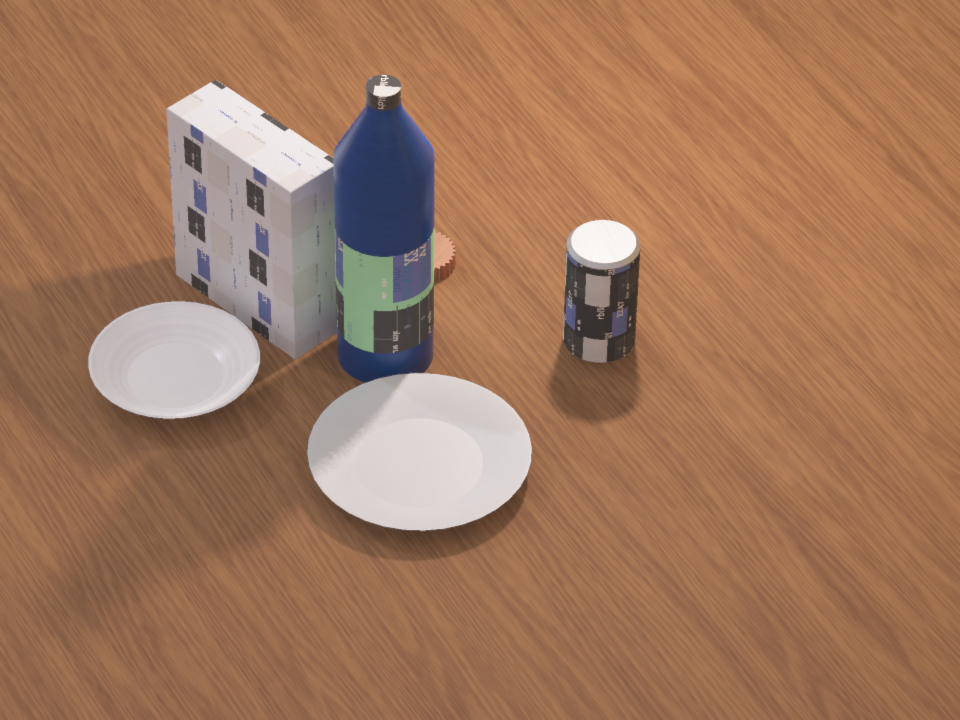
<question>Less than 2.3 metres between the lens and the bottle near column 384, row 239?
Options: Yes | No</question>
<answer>No</answer>
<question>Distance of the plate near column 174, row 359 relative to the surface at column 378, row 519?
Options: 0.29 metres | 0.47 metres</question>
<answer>0.29 metres</answer>
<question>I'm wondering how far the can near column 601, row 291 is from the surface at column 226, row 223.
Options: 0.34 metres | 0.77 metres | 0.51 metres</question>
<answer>0.34 metres</answer>
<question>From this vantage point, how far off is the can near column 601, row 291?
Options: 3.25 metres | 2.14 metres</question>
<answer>3.25 metres</answer>
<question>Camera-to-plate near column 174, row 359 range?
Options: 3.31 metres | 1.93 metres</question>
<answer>3.31 metres</answer>
